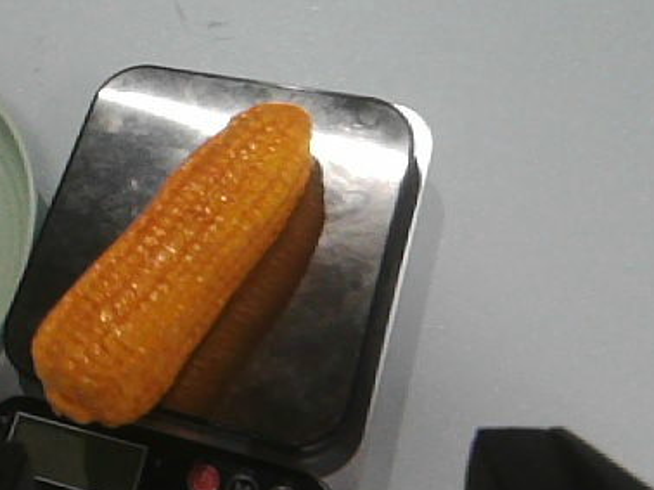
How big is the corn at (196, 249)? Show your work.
Real size ≈ 13.5 cm
Endpoints: (57, 411), (309, 118)
Size in the image = sqrt((309 - 57)^2 + (411 - 118)^2) = 386 px
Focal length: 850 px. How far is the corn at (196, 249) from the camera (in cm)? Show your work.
Depth = focal length * real size / size in the image = 850 * 13.5 / 386 = 29.7 cm
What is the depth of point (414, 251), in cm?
34.7
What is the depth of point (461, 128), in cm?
36.8
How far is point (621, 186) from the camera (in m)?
0.344
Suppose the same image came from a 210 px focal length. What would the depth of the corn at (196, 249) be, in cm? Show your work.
Depth = focal length * real size / size in the image = 210 * 13.5 / 386 = 7.3 cm
